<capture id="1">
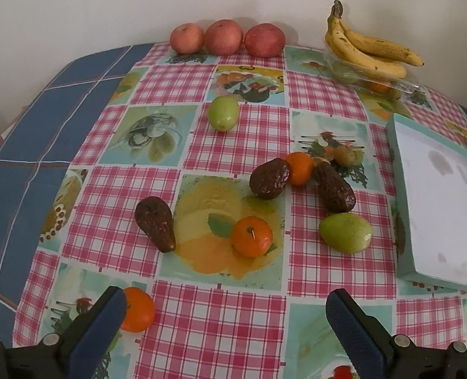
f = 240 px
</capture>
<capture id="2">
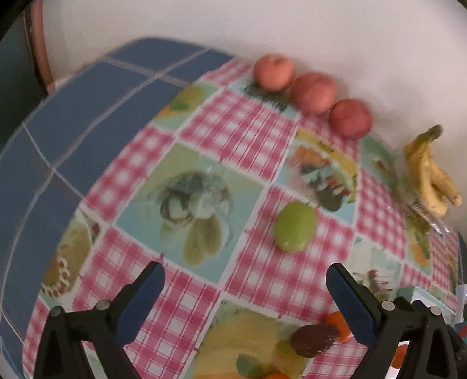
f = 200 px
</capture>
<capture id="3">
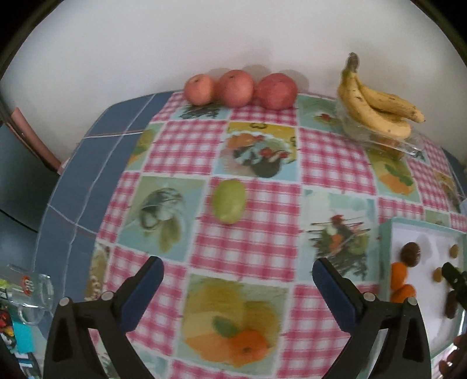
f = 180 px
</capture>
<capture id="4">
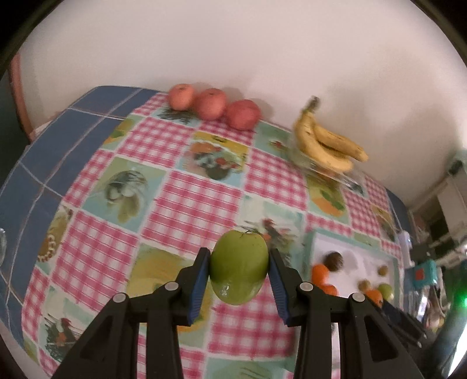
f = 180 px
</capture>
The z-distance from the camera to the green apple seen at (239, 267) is 9.6 centimeters.
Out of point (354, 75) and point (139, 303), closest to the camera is point (139, 303).
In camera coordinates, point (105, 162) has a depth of 24.9 centimeters.
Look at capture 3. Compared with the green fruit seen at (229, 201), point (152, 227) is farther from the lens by 2.9 centimeters.
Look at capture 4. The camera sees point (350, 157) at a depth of 45.0 centimeters.
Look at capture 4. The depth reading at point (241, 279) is 9.6 centimeters.
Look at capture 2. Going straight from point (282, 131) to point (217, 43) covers 27.7 centimeters.
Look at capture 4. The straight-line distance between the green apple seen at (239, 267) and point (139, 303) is 5.6 centimeters.
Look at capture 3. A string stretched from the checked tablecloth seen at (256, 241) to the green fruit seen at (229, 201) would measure 5.7 centimeters.
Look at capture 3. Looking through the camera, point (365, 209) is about 19.9 centimeters away.
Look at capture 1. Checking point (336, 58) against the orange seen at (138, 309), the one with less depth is the orange seen at (138, 309).
